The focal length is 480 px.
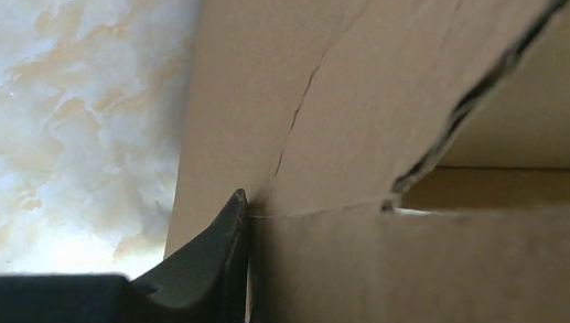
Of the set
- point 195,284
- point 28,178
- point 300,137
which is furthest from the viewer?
point 28,178

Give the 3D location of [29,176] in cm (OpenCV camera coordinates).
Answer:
(-11.2, 0.7, 20.6)

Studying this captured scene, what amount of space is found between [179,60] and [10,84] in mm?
75

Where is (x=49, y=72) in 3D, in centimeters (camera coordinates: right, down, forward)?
(-10.4, -3.9, 20.5)

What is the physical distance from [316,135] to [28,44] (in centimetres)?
14.8

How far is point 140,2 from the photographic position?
22.0 centimetres

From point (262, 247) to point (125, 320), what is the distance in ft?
0.29

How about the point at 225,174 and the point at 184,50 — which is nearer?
the point at 225,174

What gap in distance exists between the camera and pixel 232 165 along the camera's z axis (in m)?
0.17

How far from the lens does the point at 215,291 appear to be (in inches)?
2.99

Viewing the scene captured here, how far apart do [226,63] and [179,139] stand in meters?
0.06

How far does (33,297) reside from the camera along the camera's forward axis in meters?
0.03

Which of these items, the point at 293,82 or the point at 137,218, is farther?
the point at 137,218

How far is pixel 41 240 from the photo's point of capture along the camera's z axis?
211 millimetres

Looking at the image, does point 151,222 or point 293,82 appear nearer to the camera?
point 293,82

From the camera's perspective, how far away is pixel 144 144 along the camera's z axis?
0.750ft

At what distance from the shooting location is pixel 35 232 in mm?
209

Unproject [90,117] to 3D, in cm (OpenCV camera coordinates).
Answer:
(-8.9, -2.0, 21.5)

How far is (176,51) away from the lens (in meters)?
0.23

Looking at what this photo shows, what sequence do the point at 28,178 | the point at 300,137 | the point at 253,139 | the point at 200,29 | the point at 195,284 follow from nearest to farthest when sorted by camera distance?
the point at 195,284 < the point at 300,137 < the point at 253,139 < the point at 28,178 < the point at 200,29

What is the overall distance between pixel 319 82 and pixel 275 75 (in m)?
0.03

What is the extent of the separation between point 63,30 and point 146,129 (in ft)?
0.19

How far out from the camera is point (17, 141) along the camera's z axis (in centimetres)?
20.2
